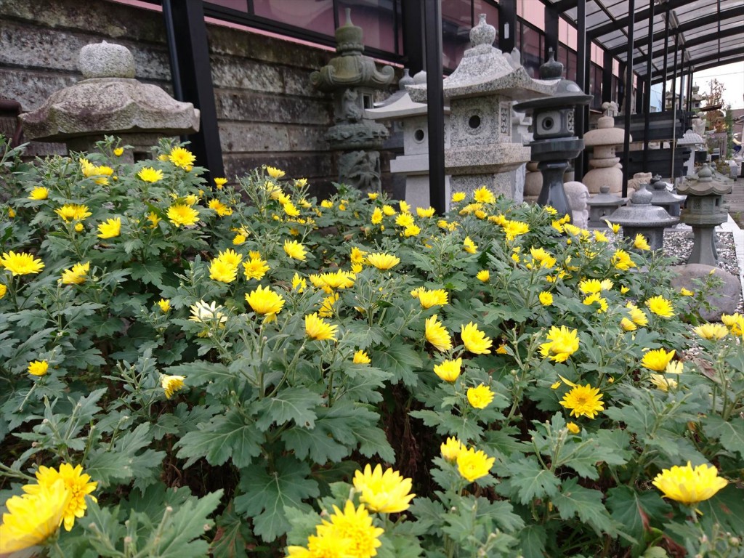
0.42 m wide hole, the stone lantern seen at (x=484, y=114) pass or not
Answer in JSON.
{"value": false}
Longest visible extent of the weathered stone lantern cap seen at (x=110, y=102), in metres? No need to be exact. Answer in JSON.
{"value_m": 0.5}
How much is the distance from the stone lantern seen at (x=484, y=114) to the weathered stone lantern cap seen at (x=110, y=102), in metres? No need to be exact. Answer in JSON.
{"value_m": 1.7}
